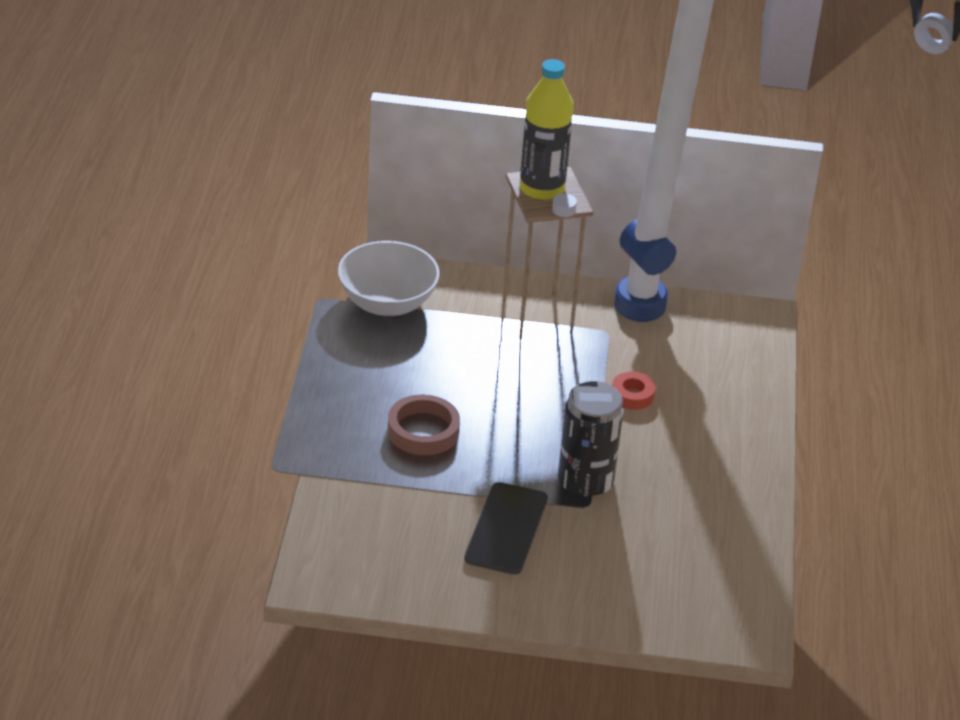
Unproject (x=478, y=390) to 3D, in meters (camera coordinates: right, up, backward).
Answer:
(-0.002, -0.043, -3.144)

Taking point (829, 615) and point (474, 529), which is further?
point (829, 615)

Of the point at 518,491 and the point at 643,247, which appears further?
the point at 643,247

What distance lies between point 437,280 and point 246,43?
2.17 meters

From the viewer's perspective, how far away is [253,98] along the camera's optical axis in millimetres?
5087

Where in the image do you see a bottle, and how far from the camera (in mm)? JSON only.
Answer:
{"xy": [547, 135], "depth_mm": 3056}

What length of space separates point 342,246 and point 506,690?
1267mm

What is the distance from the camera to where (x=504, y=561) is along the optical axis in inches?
113.03

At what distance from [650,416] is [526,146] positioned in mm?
415

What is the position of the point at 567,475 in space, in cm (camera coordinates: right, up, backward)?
(11.7, -15.4, -297.2)

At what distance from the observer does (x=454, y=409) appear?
10.079 ft

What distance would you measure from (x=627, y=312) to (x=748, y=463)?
0.34 metres

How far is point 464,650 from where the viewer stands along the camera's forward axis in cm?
380.6

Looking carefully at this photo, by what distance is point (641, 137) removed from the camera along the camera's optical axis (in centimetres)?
337.5

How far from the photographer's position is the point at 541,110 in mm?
3037

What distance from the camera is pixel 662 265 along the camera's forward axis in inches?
127.32

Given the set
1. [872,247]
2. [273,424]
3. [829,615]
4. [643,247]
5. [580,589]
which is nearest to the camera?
[580,589]

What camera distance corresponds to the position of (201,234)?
15.341 ft
